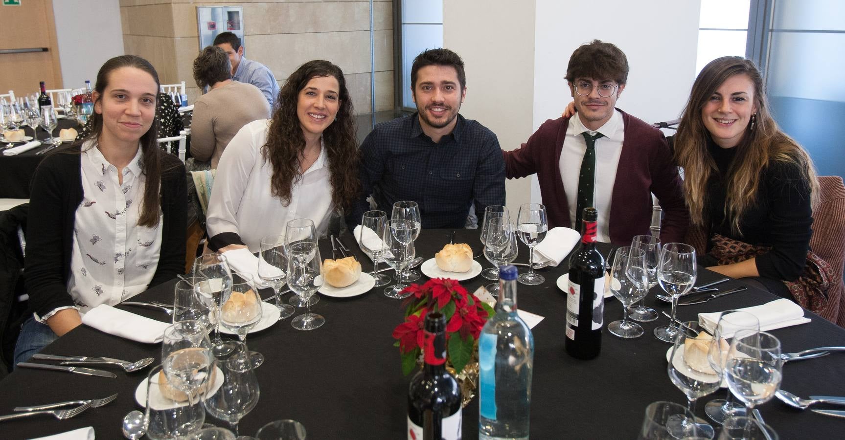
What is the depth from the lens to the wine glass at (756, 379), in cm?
101.2
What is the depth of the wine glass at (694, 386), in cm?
106.4
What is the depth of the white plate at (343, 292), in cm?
164.2
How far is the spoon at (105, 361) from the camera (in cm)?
128.8
